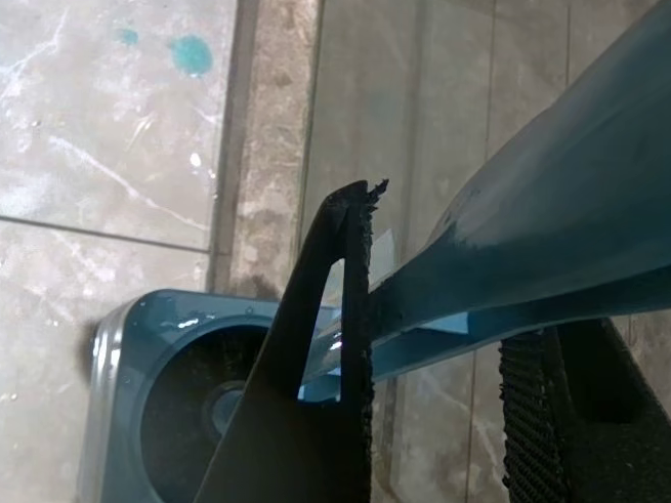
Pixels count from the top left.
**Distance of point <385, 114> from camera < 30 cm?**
No

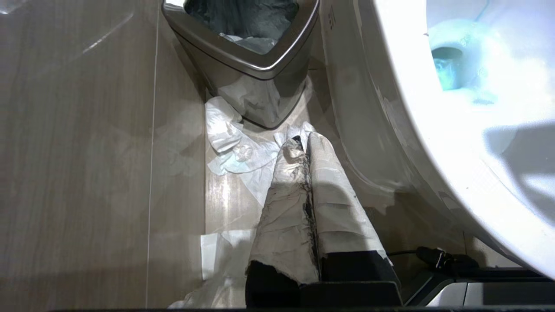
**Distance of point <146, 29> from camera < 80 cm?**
Yes

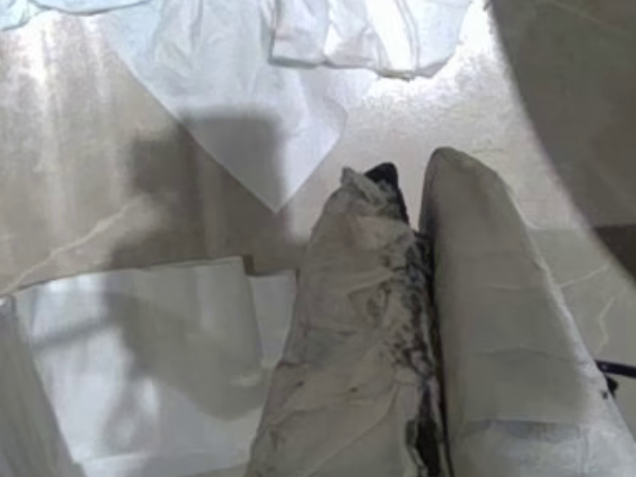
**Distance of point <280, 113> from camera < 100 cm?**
Yes

